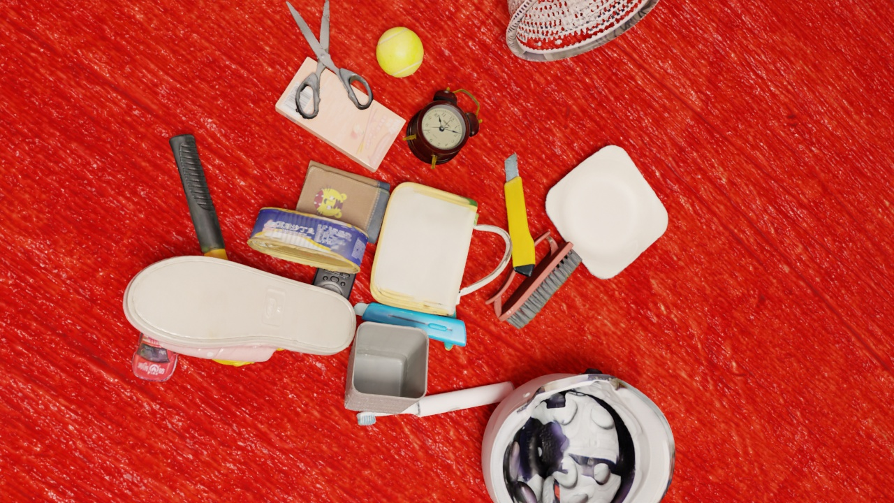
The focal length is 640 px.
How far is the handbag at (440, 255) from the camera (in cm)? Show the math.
Opposite edges: (380, 229), (507, 264)
Actual size parallel to the image plane ≈ 17.7 cm
Size in the image = sqrt((507 - 380)^2 + (264 - 229)^2) = 132 px
Distance from the camera = focal length * actual size / size in the image = 640 * 17.7 / 132 = 85.8 cm
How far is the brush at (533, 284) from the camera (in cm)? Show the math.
Opposite edges: (567, 241), (501, 320)
Actual size parallel to the image plane ≈ 14.6 cm
Size in the image = sqrt((567 - 501)^2 + (320 - 241)^2) = 103 px
Distance from the camera = focal length * actual size / size in the image = 640 * 14.6 / 103 = 90.7 cm
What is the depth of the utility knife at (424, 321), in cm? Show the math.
Opposite edges: (355, 304), (466, 341)
Actual size parallel to the image plane ≈ 15.8 cm
Size in the image = sqrt((466 - 355)^2 + (341 - 304)^2) = 117 px
Distance from the camera = focal length * actual size / size in the image = 640 * 15.8 / 117 = 86.4 cm
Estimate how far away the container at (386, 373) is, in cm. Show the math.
Opposite edges: (387, 324), (387, 414)
Actual size parallel to the image plane ≈ 11.4 cm
Size in the image = 414 - 324 = 90 px
Distance from the camera = focal length * actual size / size in the image = 640 * 11.4 / 90 = 81.1 cm
